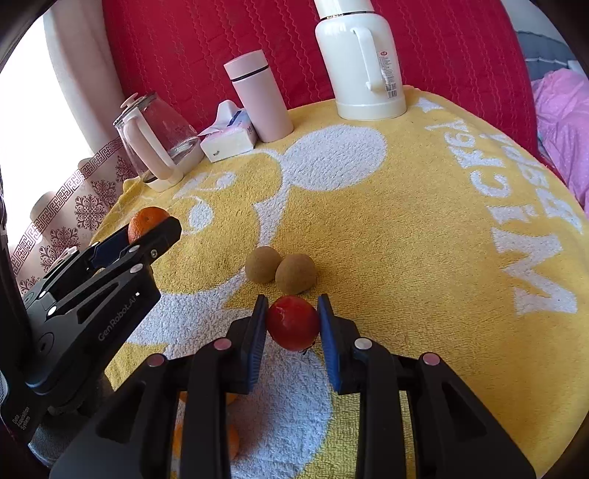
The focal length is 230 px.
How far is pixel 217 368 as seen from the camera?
0.211ft

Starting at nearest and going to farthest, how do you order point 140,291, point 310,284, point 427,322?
point 140,291 → point 427,322 → point 310,284

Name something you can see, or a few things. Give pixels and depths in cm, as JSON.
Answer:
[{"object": "tomato", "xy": [293, 322], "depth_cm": 10.4}]

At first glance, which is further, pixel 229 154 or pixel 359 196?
pixel 229 154

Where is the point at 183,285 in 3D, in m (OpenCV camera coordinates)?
(-0.105, 0.040, 0.198)

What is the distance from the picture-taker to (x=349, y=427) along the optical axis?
0.284ft

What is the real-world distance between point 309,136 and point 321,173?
10.5 cm

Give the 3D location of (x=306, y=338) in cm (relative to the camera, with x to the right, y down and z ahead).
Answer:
(0.7, 4.7, 10.5)

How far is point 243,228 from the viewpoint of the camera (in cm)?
22.0

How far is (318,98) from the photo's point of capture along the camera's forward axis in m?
0.631

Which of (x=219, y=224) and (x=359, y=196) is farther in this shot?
(x=219, y=224)

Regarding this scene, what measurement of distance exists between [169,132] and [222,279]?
1.118 feet

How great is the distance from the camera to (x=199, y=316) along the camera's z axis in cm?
16.8

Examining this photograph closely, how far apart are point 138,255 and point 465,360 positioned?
0.613ft

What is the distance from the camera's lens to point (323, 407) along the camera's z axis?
0.100 metres

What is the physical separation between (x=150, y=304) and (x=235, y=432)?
0.288 ft

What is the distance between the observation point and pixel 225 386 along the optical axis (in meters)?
0.063

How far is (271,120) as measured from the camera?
0.327 meters
